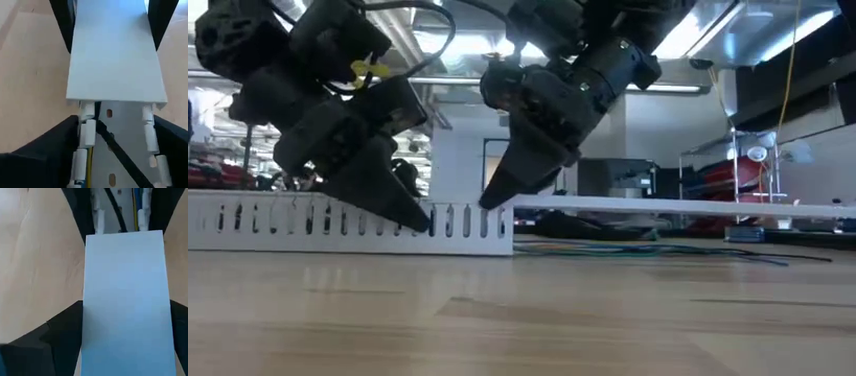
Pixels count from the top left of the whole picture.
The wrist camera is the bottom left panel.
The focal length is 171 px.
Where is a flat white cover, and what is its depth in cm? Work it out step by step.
Location: (125, 293)
Endpoints: (83, 303), (169, 303)
Span in the image = 169 - 83 = 86 px
Physical span ~ 4.6 cm
Distance from the camera = focal length * physical span / span in the image = 171 * 4.6 / 86 = 9.1 cm
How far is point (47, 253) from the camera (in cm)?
17.7
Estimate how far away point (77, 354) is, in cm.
9.4
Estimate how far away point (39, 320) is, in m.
0.156
